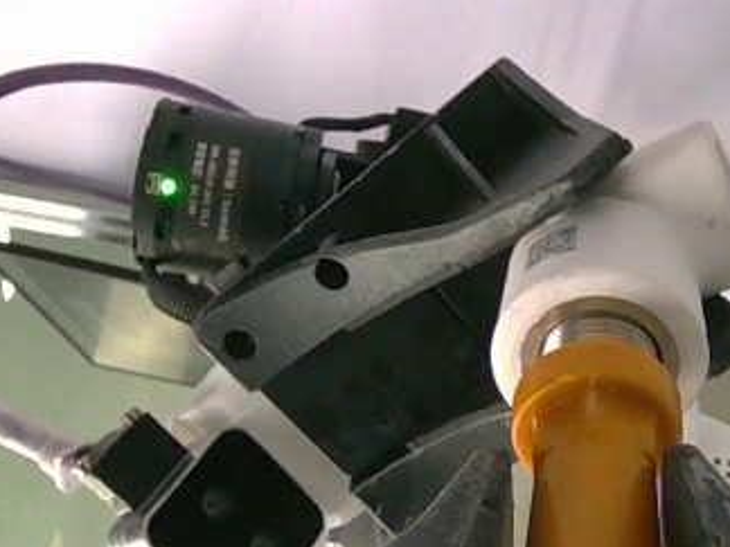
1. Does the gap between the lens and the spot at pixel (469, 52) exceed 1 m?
no
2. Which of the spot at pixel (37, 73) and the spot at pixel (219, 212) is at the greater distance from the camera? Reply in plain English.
Of the two, the spot at pixel (37, 73) and the spot at pixel (219, 212), the farther is the spot at pixel (37, 73).
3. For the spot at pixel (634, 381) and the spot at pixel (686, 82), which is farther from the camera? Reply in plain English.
In this photo, of the spot at pixel (634, 381) and the spot at pixel (686, 82), the more distant one is the spot at pixel (686, 82).
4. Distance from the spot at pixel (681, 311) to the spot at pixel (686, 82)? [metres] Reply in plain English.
Between the spot at pixel (686, 82) and the spot at pixel (681, 311), the distance is 0.627 m.
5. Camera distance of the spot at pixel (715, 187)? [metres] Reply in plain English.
The depth of the spot at pixel (715, 187) is 0.173 m.
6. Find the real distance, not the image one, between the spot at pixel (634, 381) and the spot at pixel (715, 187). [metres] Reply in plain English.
The straight-line distance between the spot at pixel (634, 381) and the spot at pixel (715, 187) is 0.049 m.
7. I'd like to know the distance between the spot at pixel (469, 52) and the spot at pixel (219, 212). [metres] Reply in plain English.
Measured point to point, the spot at pixel (469, 52) and the spot at pixel (219, 212) are 0.481 m apart.
